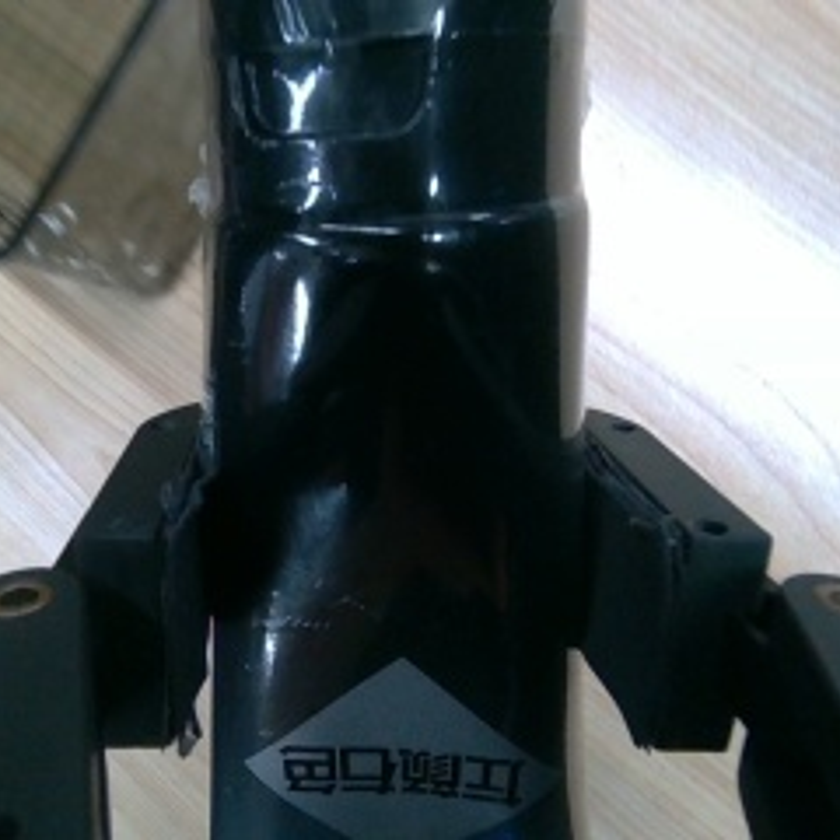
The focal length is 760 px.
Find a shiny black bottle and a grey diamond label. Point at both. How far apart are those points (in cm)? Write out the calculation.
Shiny black bottle: pixel (397, 246), depth ≈ 7.1 cm
Grey diamond label: pixel (397, 768), depth ≈ 8.0 cm
Difference in the image plane ≈ 5.3 cm
Depth difference = 8.0 - 7.1 = 0.9 cm
Distance = sqrt(difference in the image plane^2 + depth difference^2) = sqrt(5.3^2 + 0.9^2) = 5.4 cm
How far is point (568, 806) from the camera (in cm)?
8.5
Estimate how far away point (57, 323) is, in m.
0.25
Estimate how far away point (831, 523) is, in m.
0.19
